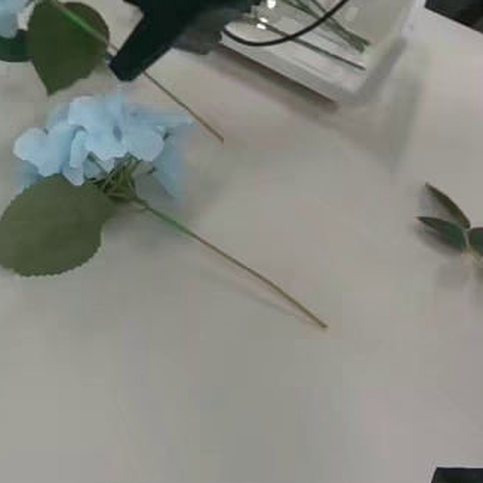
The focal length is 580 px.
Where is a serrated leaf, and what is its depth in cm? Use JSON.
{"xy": [57, 224], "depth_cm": 46.0}
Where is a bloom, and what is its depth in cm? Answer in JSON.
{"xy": [83, 140], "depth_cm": 42.4}
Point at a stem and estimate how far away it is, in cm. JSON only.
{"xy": [140, 202], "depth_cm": 50.3}
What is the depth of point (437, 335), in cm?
51.7
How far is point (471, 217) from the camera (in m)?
0.657
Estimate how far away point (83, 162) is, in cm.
43.9
